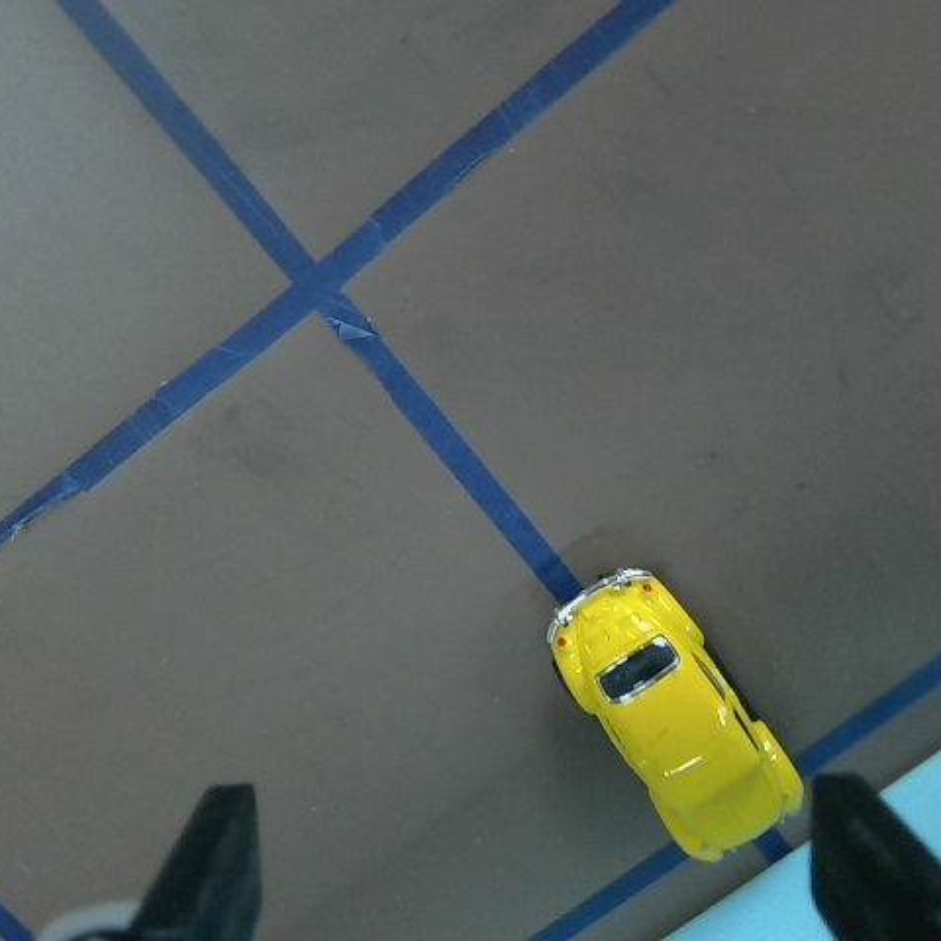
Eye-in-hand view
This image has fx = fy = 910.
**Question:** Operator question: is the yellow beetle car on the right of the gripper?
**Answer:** Yes.

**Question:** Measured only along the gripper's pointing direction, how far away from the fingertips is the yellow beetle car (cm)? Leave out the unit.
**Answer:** 12.3

